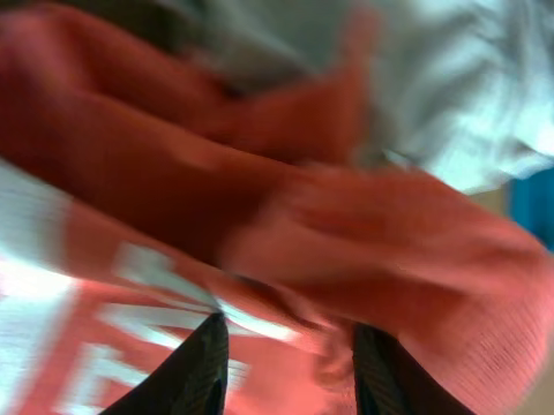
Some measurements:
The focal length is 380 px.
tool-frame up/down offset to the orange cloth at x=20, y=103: Up: 5.2 cm
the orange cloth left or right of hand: Left
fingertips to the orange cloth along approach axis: 4.7 cm
